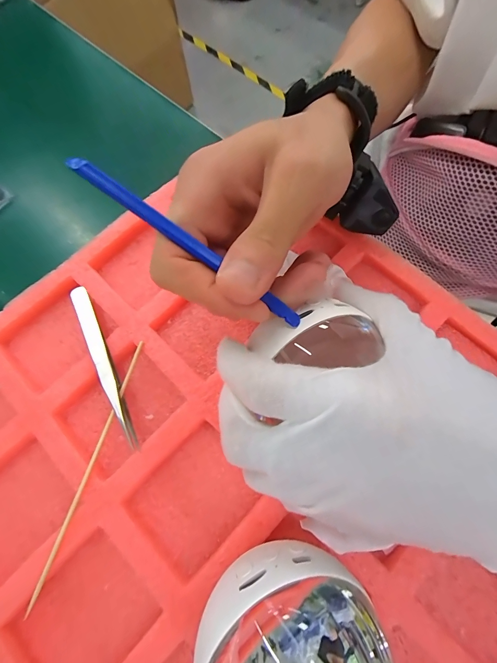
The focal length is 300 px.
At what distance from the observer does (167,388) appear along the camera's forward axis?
0.651 feet

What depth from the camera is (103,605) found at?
0.161m

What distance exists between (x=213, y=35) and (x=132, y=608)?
6.945 feet

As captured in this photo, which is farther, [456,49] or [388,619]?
[456,49]

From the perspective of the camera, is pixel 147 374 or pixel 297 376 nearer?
pixel 297 376

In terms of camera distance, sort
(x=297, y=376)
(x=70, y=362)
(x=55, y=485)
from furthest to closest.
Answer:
1. (x=70, y=362)
2. (x=55, y=485)
3. (x=297, y=376)

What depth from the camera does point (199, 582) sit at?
0.502ft

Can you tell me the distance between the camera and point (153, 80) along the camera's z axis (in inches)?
46.41

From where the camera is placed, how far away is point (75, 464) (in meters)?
0.172

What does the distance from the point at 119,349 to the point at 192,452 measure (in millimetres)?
80

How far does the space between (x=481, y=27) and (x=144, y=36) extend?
132.7 centimetres

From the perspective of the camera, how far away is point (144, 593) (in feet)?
0.524

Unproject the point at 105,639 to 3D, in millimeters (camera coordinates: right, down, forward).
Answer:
(-74, 159, 155)

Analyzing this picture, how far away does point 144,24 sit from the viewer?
3.433 feet

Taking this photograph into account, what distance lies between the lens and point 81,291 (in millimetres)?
206

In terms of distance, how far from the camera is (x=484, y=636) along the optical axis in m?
0.151

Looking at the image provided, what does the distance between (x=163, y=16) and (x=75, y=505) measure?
153.7 centimetres

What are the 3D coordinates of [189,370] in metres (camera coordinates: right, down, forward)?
(-0.037, 0.025, 0.190)

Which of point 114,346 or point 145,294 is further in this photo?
point 145,294

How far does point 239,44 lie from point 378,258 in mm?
1889

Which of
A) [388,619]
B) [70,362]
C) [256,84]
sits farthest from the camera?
[256,84]

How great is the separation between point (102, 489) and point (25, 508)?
0.048 meters

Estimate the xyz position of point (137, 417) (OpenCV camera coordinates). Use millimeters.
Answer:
(-70, 54, 189)
